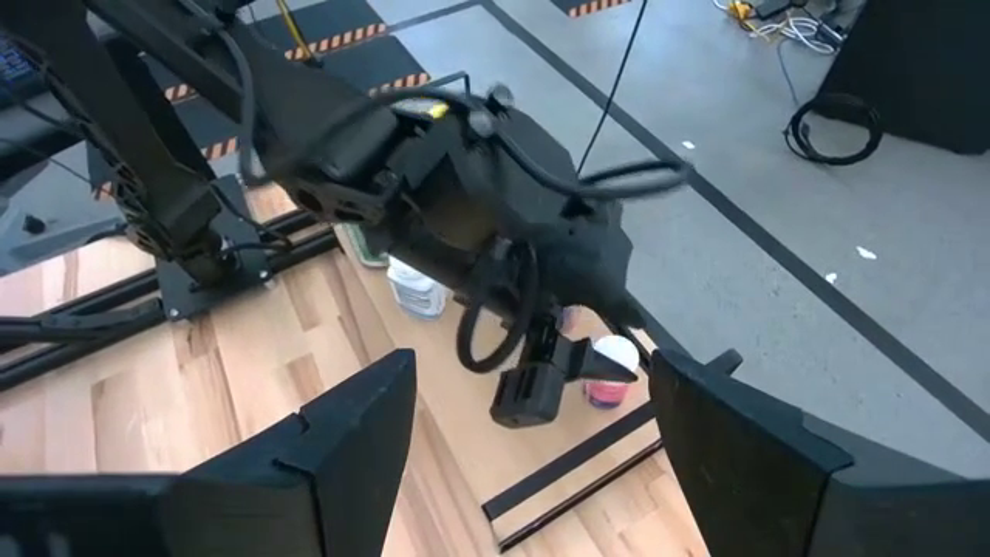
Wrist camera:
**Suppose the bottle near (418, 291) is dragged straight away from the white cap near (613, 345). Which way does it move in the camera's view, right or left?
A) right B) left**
B

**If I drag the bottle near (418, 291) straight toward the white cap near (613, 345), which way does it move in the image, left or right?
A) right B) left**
A

